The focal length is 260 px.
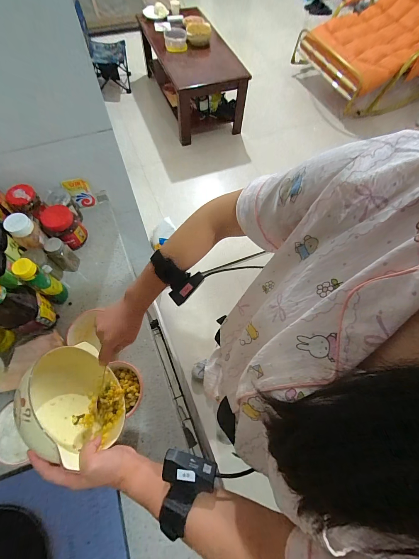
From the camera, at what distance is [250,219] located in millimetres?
355

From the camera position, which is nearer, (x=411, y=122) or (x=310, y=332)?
(x=310, y=332)

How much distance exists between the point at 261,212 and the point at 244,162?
2.050 m

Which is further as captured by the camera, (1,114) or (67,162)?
(67,162)

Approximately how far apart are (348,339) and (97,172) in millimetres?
765

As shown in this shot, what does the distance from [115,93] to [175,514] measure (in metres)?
2.622

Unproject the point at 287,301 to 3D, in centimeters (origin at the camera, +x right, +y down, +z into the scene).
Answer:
(8.4, 2.3, 27.9)

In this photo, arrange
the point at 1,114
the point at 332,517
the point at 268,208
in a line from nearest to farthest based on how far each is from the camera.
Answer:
the point at 332,517, the point at 268,208, the point at 1,114

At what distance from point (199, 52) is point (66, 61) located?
1552 millimetres

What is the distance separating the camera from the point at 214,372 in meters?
0.491

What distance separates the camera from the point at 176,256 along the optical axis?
46.0cm

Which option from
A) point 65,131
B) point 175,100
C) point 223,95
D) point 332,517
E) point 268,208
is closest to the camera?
point 332,517

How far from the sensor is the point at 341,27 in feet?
6.333

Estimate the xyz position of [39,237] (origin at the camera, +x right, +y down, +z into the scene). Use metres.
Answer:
(-0.406, -0.100, 0.620)

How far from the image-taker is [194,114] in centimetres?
182.1

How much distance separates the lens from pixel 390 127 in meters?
2.066

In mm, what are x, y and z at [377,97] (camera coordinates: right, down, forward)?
(1199, -1297, 1849)

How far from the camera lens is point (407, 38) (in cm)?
176.6

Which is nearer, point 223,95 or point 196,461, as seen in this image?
point 196,461

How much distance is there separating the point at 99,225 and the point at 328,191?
68.4cm

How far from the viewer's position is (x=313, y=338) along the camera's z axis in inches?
9.57

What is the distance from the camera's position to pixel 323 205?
256 mm

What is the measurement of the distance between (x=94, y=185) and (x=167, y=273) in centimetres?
48.3
